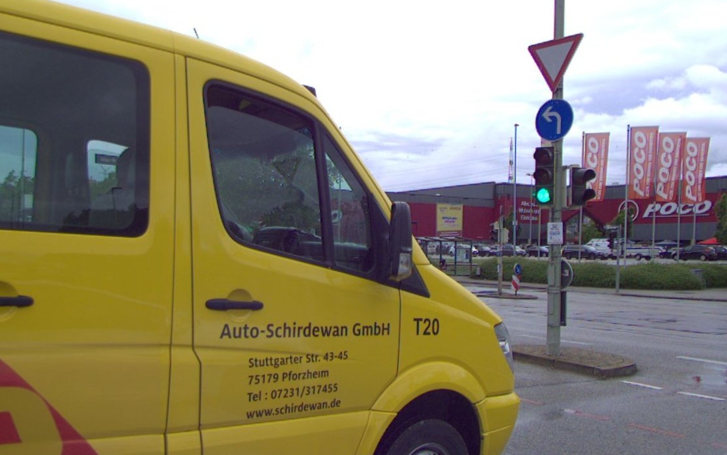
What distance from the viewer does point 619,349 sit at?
11.3 meters

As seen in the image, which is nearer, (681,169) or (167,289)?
(167,289)

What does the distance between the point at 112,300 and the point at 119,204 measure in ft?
1.08

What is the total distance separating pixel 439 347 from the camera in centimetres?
323

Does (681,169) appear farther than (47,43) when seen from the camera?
Yes

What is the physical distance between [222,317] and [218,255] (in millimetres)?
232

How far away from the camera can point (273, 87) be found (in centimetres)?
274

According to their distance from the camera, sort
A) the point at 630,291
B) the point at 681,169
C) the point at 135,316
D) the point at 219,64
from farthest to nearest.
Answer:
the point at 681,169
the point at 630,291
the point at 219,64
the point at 135,316

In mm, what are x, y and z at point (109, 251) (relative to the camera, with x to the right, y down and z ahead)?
(-901, 79, 2190)

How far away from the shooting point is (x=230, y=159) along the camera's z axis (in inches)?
98.2

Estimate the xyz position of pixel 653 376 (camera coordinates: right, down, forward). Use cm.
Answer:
(381, 191, 890)

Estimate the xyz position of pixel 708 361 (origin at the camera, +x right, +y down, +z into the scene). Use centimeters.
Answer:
(528, 200, 1044)

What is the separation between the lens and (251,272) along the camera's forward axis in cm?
254

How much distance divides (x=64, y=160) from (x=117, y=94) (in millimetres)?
297

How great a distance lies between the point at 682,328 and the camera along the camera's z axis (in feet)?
50.8

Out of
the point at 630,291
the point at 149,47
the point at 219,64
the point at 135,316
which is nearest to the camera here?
the point at 135,316

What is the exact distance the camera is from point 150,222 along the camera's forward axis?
230 centimetres

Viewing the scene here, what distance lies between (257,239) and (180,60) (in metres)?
0.73

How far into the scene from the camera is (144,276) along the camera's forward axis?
2.25 metres

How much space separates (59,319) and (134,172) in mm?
565

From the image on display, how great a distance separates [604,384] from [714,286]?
34864 millimetres

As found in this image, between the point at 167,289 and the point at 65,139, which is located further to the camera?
the point at 167,289

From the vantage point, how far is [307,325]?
2718 mm
